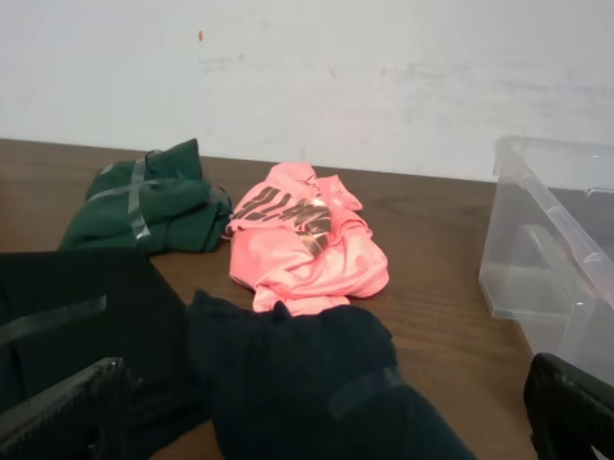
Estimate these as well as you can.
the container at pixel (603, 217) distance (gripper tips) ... 0.391 m
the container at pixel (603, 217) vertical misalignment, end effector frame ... 0.085 m down
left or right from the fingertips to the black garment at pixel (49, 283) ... left
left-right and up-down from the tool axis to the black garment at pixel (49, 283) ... 0.189 m left, 0.088 m down
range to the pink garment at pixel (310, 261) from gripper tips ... 0.248 m
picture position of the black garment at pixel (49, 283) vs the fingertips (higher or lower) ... higher
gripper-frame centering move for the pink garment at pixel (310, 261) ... 0.008 m left, 0.102 m down
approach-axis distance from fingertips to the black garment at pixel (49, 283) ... 0.171 m
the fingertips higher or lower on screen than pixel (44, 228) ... lower
